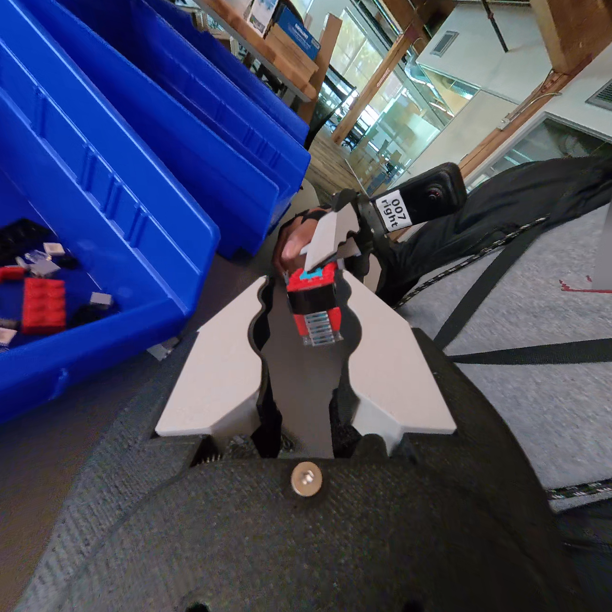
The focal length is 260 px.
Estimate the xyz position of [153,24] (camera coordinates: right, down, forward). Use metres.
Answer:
(-0.191, -0.352, 0.321)

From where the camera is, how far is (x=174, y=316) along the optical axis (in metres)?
0.146

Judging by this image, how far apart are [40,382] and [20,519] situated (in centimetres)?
6.1

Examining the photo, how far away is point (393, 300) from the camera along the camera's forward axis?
0.384m

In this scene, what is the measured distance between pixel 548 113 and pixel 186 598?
16.171 feet

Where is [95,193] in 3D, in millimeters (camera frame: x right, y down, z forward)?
(-128, -68, 156)

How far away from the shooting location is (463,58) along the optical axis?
164.55 inches

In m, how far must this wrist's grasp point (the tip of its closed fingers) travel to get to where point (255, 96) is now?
0.563

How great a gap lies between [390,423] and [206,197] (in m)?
0.243

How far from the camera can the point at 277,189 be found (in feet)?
0.712

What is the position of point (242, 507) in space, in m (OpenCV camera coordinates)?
(-0.012, 0.037, 0.047)

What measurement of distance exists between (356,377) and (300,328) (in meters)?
0.105

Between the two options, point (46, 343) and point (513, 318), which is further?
point (513, 318)

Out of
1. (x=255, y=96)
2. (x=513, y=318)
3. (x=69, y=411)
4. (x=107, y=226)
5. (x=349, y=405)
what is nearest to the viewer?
(x=349, y=405)

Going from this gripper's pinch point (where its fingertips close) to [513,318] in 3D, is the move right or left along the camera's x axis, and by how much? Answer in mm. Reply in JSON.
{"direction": "right", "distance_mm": 191}

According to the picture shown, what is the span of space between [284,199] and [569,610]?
1.192 ft

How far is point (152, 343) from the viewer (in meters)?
0.147

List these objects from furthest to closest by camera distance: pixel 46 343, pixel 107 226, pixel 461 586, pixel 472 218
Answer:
pixel 472 218, pixel 107 226, pixel 46 343, pixel 461 586

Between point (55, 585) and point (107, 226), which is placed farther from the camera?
point (107, 226)

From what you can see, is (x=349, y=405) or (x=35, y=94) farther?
(x=35, y=94)

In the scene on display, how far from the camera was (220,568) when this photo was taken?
0.040 metres

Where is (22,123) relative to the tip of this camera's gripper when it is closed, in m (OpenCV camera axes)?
(-0.178, -0.099, 0.009)

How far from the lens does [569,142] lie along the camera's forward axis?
3.256 meters

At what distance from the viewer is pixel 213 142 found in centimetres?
20.5

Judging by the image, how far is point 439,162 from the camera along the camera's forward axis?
421.7 cm

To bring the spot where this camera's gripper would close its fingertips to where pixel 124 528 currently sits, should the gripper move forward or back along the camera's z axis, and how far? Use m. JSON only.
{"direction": "back", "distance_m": 0.108}

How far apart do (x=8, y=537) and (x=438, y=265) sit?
410 mm
